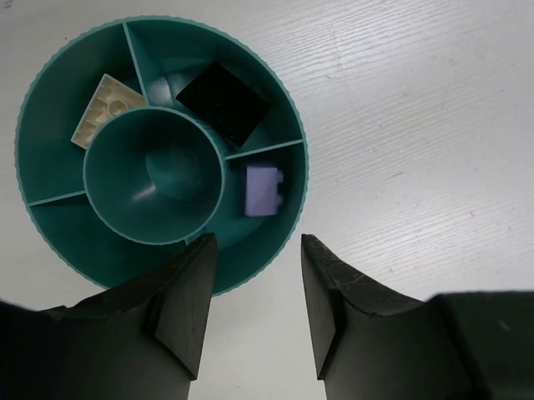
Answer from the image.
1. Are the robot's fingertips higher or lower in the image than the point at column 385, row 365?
higher
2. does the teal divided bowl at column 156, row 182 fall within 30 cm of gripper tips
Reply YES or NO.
YES
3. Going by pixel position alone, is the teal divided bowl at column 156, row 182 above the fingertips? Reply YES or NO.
YES
